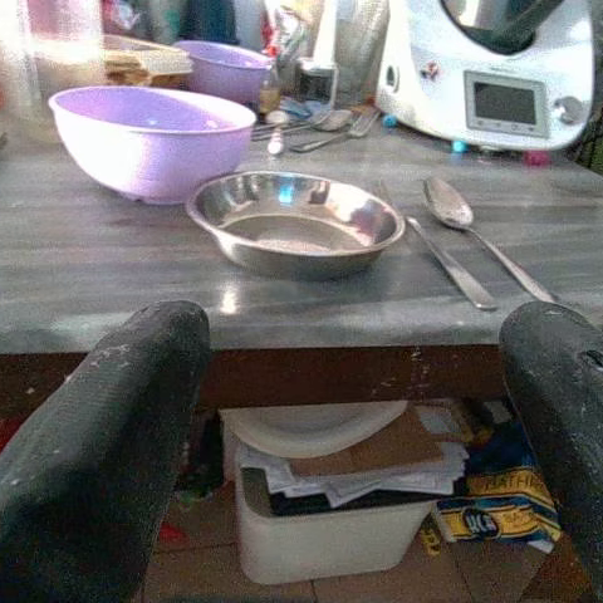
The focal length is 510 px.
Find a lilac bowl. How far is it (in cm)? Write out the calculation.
Location: (148, 143)
Edges: (61, 136), (242, 154)
Size in the image = sqrt((242 - 61)**2 + (154 - 136)**2) = 182 px
Real size ~ 12.0 cm
Distance = focal length * real size / size in the image = 510 * 12.0 / 182 = 33.6 cm
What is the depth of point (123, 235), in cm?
32.7
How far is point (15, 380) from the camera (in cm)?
25.4
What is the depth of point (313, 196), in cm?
37.8
